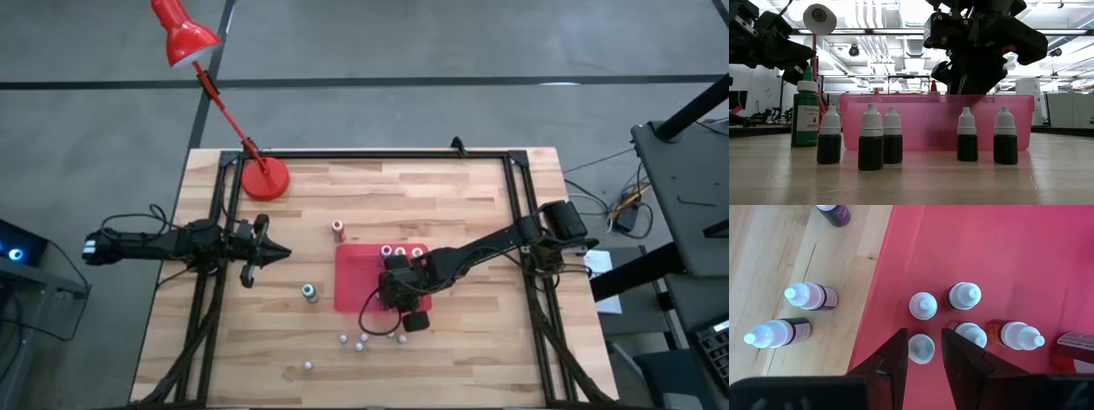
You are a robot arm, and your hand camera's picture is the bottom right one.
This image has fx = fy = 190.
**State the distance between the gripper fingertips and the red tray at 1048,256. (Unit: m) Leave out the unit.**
0.130

